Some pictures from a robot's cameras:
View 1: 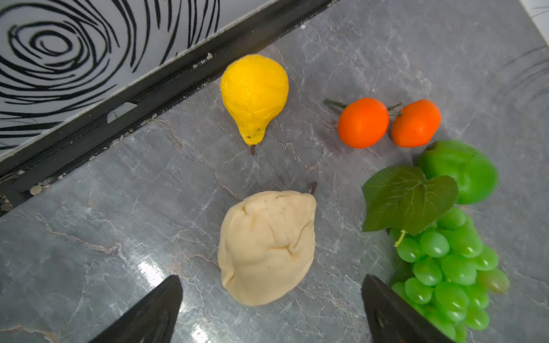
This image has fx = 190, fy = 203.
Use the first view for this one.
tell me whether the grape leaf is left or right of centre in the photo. right
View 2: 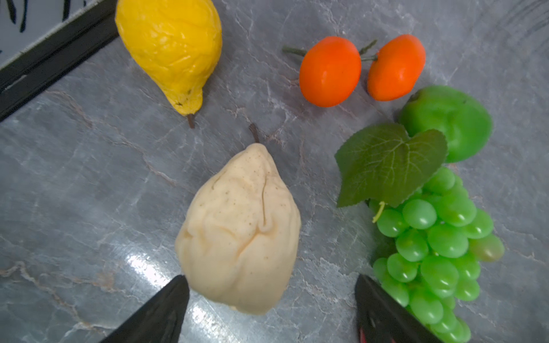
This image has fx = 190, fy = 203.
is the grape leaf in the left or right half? right
